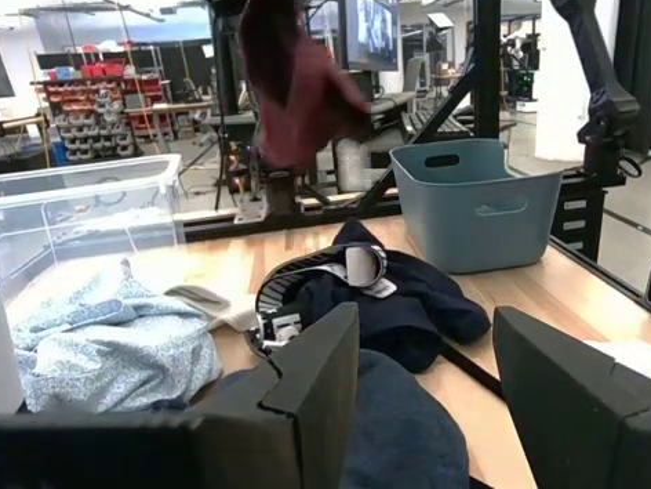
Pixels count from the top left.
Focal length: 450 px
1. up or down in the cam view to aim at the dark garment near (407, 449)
down
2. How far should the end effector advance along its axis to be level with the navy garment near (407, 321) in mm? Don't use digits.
two hundred seventy-two millimetres
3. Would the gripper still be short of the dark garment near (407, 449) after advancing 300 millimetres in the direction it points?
no
